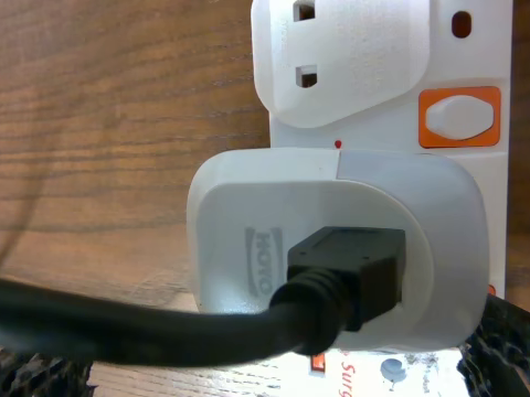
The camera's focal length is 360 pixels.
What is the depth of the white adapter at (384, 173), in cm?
9.6
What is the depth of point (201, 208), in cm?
8.5
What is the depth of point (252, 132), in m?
0.140
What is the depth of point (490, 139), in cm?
9.4
